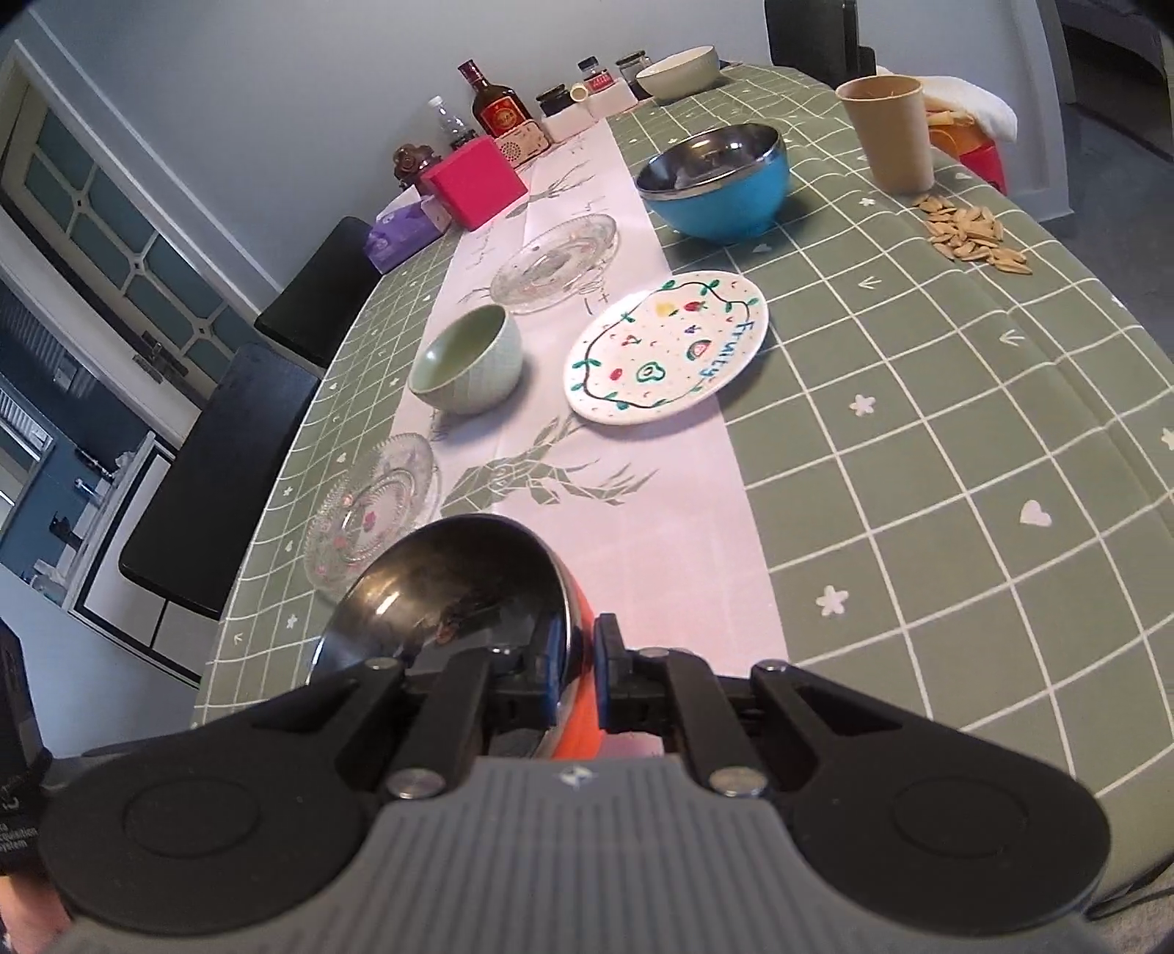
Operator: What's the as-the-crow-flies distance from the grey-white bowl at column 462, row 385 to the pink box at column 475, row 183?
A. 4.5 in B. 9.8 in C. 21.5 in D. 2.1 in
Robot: C
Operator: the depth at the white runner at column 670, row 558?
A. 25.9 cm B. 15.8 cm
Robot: A
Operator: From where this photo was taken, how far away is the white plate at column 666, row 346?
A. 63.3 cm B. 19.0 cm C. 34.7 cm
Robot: C
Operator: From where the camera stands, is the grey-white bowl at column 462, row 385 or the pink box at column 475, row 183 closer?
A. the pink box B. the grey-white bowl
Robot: B
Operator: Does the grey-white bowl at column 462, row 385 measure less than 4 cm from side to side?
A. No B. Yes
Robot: A
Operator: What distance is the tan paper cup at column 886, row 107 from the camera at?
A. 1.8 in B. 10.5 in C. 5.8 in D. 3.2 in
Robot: B
